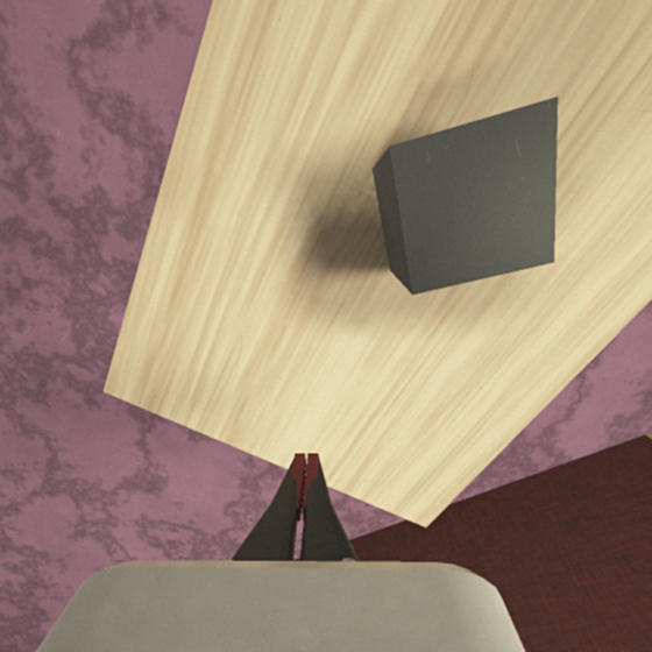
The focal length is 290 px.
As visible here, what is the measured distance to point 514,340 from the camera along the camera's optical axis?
0.204 meters

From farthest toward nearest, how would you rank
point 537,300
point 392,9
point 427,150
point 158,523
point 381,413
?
point 158,523, point 381,413, point 537,300, point 392,9, point 427,150

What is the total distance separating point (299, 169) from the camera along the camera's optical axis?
170 millimetres

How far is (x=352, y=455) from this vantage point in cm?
24.7

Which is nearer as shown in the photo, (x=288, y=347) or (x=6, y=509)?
(x=288, y=347)

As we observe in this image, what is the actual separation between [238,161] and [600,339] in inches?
10.44

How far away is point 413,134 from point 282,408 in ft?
0.669

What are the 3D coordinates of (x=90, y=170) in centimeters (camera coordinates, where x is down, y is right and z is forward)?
(-9.4, -14.2, 17.5)

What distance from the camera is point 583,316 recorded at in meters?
0.195

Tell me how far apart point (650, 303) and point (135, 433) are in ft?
1.298

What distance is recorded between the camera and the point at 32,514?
290mm

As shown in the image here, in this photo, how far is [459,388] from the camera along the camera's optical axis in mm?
219

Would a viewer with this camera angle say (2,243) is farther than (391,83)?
Yes

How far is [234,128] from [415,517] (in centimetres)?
33.7

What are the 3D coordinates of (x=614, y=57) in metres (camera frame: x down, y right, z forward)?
(-0.136, 0.146, 0.147)

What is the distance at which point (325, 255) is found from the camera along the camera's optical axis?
0.187 metres

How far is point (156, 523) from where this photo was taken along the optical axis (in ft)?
0.946
